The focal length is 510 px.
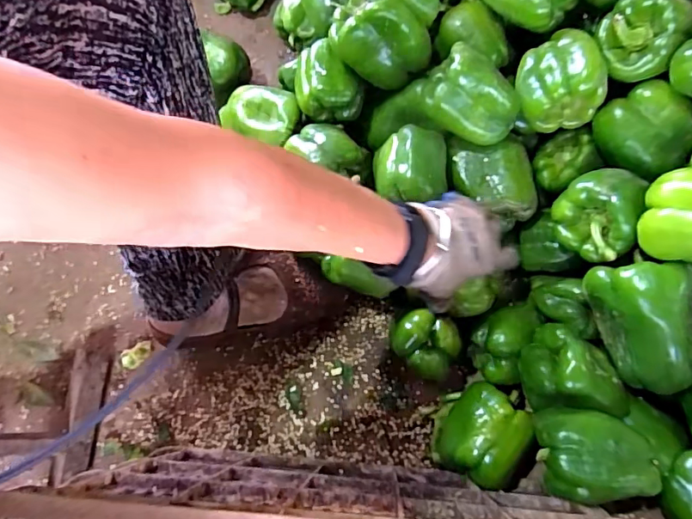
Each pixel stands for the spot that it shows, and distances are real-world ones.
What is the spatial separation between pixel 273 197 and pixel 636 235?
1.138ft

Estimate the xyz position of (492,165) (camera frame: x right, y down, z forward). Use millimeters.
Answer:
(155, -99, 541)

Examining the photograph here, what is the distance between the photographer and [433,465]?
0.584m

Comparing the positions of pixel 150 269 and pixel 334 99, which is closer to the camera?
pixel 150 269

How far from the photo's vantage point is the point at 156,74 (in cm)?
35.6

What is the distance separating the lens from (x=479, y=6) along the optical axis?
21.89 inches

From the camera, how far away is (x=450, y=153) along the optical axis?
55.7cm

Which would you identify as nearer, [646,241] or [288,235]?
[288,235]

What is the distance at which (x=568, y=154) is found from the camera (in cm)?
56.3

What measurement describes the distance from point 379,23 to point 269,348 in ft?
1.268

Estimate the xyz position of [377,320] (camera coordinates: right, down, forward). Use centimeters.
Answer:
(3.9, 7.5, 63.4)

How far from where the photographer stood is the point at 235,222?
0.289 metres

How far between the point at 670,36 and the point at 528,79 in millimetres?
125

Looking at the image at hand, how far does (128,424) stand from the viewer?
0.622 meters

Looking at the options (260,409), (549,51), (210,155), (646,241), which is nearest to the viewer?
(210,155)

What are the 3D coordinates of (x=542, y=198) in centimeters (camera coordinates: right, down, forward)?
(22.7, -7.1, 59.0)

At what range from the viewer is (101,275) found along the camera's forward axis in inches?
26.40

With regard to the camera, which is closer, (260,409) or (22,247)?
(260,409)

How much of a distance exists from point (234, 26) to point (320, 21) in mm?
215

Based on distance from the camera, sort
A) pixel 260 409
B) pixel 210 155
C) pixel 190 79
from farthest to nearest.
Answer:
1. pixel 260 409
2. pixel 190 79
3. pixel 210 155

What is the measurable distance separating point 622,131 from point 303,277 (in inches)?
14.62

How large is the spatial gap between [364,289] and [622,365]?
266mm

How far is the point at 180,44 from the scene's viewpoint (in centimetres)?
36.5
